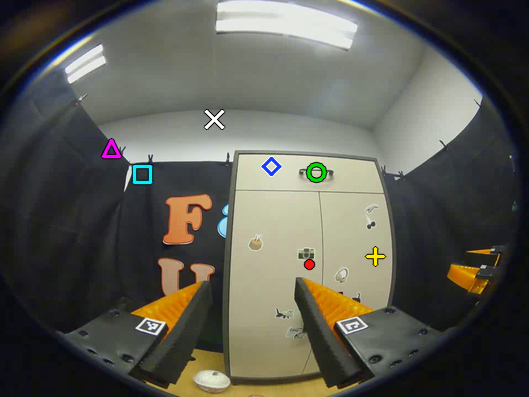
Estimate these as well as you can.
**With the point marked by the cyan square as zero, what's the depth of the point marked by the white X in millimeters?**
1308

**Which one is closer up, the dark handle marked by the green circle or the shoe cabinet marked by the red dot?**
shoe cabinet

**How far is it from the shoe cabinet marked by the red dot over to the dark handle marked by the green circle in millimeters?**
338

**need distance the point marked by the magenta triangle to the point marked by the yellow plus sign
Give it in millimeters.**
1362

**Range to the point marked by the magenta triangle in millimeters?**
703

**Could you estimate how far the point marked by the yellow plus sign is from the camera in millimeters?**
429

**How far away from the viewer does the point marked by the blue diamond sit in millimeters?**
575

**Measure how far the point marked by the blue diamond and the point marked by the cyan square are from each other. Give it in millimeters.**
931

